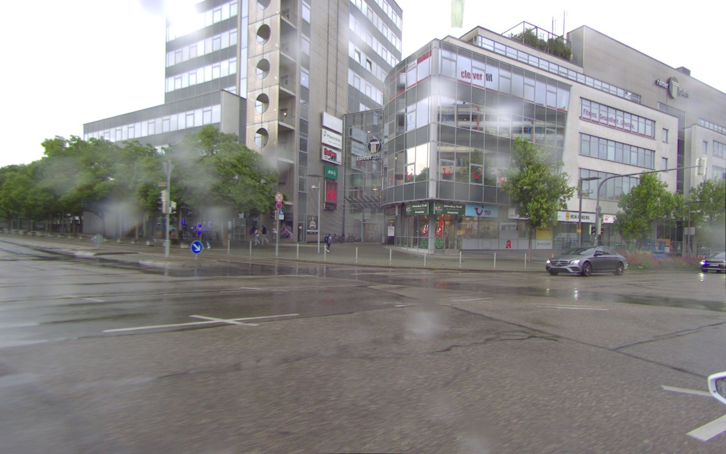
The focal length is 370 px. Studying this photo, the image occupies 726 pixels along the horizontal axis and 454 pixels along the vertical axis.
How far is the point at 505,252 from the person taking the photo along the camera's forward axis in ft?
118

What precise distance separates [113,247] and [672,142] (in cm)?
6210

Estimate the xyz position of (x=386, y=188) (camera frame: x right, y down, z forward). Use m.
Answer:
(1.91, -3.73, 34.84)

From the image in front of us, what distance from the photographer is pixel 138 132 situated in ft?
165

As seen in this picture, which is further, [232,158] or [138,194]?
[138,194]

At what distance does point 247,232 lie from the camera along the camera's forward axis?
4345cm

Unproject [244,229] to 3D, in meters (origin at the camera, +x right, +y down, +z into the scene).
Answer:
(-14.06, -0.03, 43.21)

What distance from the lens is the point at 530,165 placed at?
97.4 feet

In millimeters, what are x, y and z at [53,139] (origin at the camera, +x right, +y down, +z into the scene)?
(-38474, -10715, 45900)

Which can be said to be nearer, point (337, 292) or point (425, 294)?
point (425, 294)

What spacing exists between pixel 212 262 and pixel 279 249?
313 inches

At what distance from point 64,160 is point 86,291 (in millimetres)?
47323

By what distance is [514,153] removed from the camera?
29.8 m

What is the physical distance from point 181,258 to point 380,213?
112ft

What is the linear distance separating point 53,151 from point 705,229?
266 feet

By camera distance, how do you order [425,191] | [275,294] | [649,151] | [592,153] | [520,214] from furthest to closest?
[649,151] > [592,153] > [520,214] > [425,191] > [275,294]

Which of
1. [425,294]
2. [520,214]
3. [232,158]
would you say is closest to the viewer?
[425,294]

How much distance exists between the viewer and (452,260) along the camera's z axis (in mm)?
23382

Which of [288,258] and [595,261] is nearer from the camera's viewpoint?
[595,261]

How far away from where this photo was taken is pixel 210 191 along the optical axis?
1186 inches

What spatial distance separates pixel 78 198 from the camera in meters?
42.8

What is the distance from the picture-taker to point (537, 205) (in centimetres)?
2783

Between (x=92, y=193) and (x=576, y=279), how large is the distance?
5085 cm
